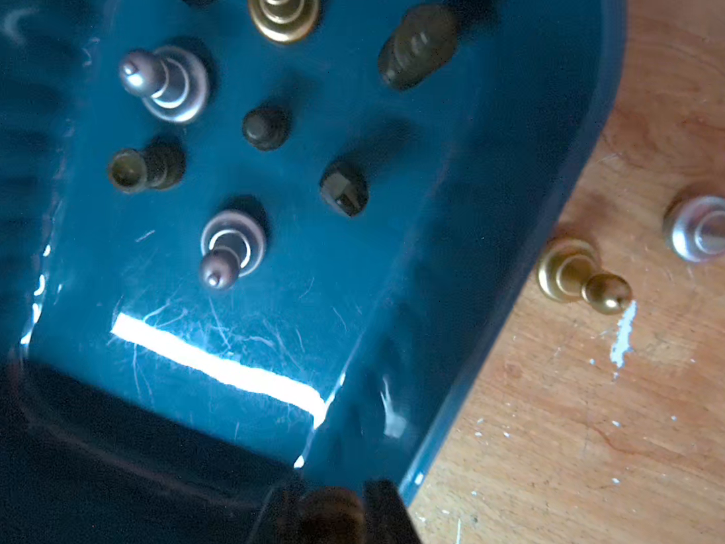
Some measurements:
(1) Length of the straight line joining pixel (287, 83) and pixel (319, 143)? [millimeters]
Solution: 24 mm
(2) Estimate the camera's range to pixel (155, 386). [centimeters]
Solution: 19.0 cm
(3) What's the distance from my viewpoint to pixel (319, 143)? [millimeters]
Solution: 169 mm
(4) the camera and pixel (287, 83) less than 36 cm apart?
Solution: Yes
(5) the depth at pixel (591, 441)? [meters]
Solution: 0.211 m
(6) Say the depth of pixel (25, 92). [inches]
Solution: 5.4 in
